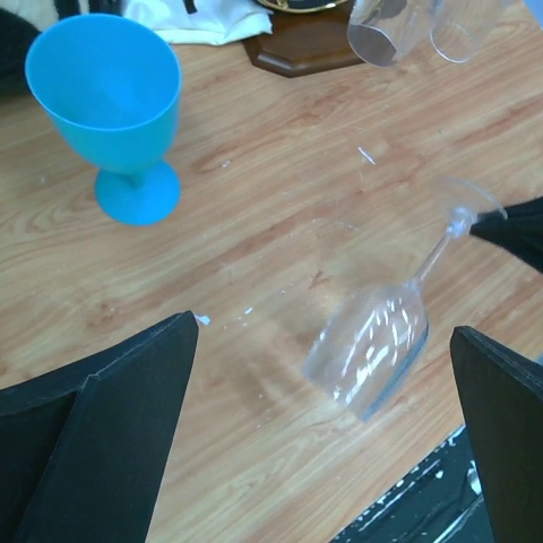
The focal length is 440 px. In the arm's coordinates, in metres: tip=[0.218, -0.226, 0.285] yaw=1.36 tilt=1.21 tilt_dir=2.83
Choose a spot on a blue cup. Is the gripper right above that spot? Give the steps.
Blue cup: pixel (103, 74)
Going straight down, the gripper lands at: (247, 387)
Gap right in the image ~ -0.128 m
Gap up in the image ~ 0.196 m
Image right, in the arm's axes = (cos(yaw), sin(yaw)) = (cos(1.36), sin(1.36)) = (0.209, 0.978)
Image up, in the arm's axes = (-sin(yaw), cos(yaw)) = (-0.978, 0.209)
Move = gap right * image right + gap up * image up = -0.128 * (0.209, 0.978) + 0.196 * (-0.978, 0.209) = (-0.218, -0.084) m
Target = tip + move = (0.218, -0.226) + (-0.218, -0.084) = (0.000, -0.310) m
Length of the move = sqrt((-0.218)**2 + (-0.084)**2) = 0.234 m
Lined up (within 0.02 m)? 0.234 >= 0.02, so no
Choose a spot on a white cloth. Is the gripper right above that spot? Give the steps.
White cloth: pixel (221, 22)
Going straight down, the gripper lands at: (247, 387)
Gap right in the image ~ -0.061 m
Gap up in the image ~ 0.374 m
Image right, in the arm's axes = (cos(yaw), sin(yaw)) = (cos(1.36), sin(1.36)) = (0.209, 0.978)
Image up, in the arm's axes = (-sin(yaw), cos(yaw)) = (-0.978, 0.209)
Move = gap right * image right + gap up * image up = -0.061 * (0.209, 0.978) + 0.374 * (-0.978, 0.209) = (-0.379, 0.019) m
Target = tip + move = (0.218, -0.226) + (-0.379, 0.019) = (-0.161, -0.207) m
Length of the move = sqrt((-0.379)**2 + 0.019**2) = 0.379 m
Lined up (within 0.02 m)? 0.379 >= 0.02, so no
